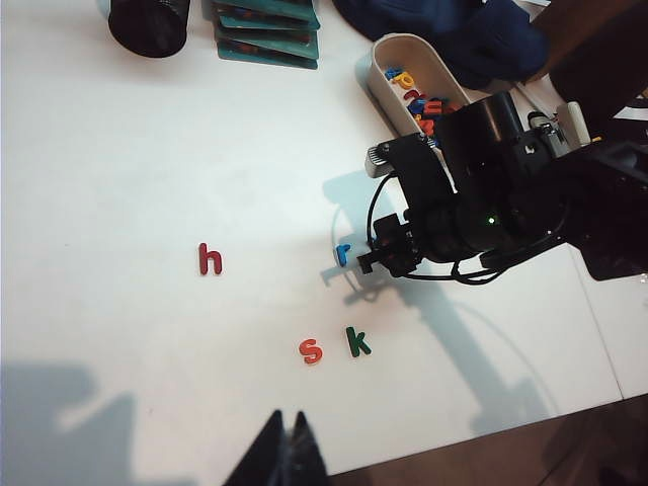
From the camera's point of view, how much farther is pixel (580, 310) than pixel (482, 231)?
27.3 cm.
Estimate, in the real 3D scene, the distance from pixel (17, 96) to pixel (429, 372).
50.6 cm.
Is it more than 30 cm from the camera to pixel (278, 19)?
Yes.
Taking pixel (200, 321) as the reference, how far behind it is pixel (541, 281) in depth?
18.3 cm.
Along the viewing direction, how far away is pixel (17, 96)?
44.9 cm.
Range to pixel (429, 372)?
50.6 cm.
